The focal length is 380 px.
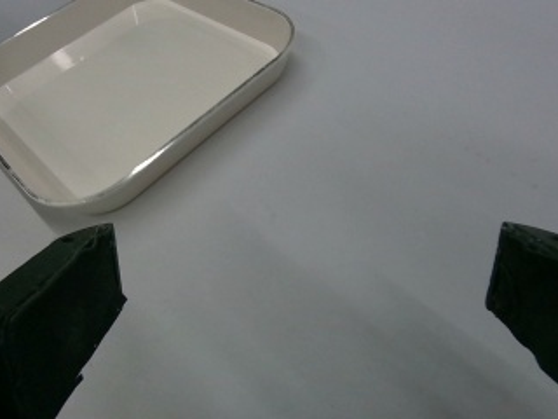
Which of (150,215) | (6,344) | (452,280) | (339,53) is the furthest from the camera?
(339,53)

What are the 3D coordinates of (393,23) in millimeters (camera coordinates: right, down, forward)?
(64, -104, 212)

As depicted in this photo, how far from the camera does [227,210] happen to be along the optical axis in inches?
6.15

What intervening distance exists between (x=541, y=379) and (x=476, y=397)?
19 millimetres

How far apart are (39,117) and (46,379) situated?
0.184m

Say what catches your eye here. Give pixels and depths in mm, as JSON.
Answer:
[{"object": "tray", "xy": [126, 95], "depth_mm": 202}]

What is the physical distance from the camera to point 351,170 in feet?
0.527

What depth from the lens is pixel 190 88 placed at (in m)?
0.198

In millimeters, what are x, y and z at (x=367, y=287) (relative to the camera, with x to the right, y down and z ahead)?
(30, 27, 132)

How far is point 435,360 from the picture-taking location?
117 millimetres

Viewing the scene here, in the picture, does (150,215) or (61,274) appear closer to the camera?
(61,274)

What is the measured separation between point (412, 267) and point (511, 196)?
0.050 metres

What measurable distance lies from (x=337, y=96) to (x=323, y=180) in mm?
51

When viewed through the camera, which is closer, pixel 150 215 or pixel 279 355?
pixel 279 355

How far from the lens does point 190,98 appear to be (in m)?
0.194

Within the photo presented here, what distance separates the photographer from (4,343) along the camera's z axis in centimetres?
5.4

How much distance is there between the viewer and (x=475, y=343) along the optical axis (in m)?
0.119

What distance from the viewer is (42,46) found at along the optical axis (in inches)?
8.95
